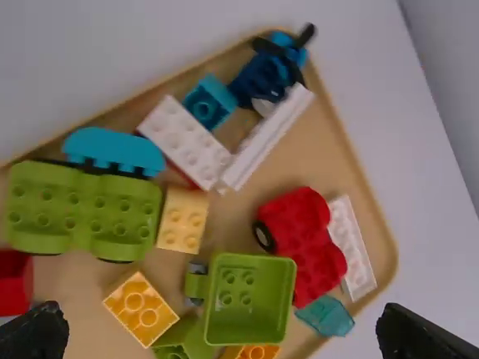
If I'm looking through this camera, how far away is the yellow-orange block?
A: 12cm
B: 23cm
B
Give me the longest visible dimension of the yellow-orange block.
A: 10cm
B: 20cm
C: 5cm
C
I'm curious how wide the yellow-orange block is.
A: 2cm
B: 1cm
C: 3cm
C
